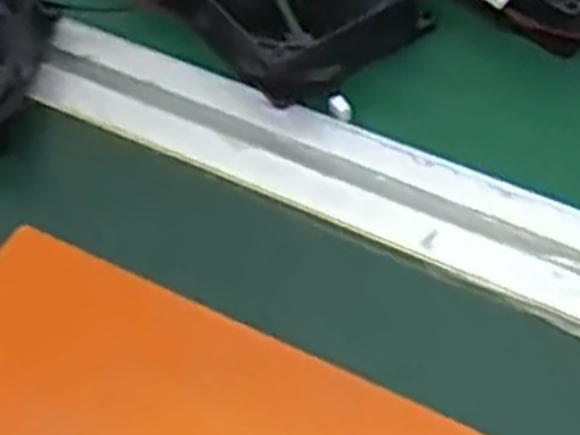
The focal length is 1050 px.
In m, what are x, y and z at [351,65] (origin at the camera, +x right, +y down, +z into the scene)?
(0.024, -0.060, 0.408)

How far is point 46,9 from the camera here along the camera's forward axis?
0.428m

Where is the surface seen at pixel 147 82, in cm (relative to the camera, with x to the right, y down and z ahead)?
(-5.6, -5.4, 41.5)

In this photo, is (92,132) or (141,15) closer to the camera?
(92,132)

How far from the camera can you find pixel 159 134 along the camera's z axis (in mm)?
404

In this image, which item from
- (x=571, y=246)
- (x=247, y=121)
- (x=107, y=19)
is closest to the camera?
(x=571, y=246)

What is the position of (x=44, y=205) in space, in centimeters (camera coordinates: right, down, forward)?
(-10.1, -0.5, 43.2)

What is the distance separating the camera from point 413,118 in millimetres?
407

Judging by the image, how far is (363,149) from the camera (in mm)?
389

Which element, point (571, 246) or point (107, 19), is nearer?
point (571, 246)

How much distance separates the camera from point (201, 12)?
0.424m

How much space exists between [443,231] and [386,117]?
0.194ft

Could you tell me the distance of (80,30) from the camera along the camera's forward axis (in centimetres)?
43.8

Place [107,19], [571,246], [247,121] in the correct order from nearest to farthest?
[571,246], [247,121], [107,19]

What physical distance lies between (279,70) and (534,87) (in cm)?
10.2

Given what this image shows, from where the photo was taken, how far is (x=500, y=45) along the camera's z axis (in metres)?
0.410

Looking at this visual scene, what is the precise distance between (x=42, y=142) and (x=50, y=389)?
0.143m

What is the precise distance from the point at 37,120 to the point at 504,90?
18.3 centimetres

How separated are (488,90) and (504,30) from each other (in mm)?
24

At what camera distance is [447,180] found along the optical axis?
0.377 metres

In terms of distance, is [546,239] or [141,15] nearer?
[546,239]

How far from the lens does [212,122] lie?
15.89 inches

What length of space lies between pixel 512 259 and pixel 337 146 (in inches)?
3.11
